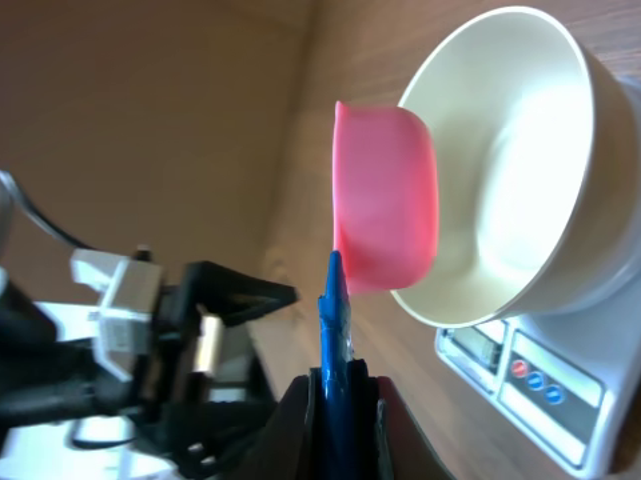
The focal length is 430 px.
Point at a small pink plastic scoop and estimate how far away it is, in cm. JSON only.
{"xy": [385, 167], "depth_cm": 13.5}
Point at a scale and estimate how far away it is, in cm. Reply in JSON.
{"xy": [552, 364], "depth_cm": 25.2}
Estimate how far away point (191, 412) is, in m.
0.252
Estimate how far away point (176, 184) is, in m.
0.918
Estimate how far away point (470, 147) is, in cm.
30.2
